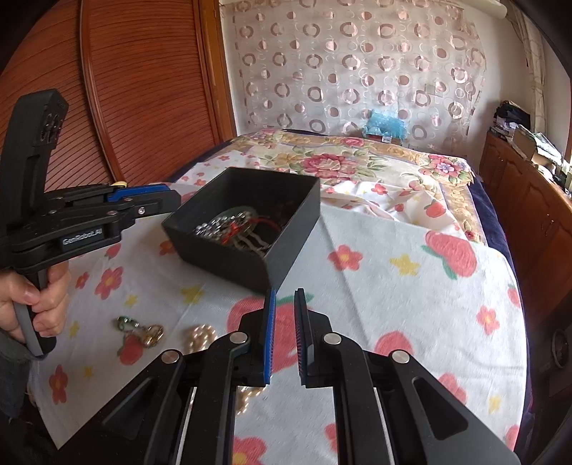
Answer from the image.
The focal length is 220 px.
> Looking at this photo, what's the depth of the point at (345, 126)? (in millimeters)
1752 mm
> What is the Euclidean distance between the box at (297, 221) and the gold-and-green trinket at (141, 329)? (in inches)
7.4 in
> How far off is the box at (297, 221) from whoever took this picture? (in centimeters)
19.8 cm
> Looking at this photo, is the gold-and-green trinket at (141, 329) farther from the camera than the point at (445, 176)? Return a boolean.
false
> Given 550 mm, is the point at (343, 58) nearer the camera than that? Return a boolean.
false
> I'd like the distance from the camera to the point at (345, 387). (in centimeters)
5.4 cm
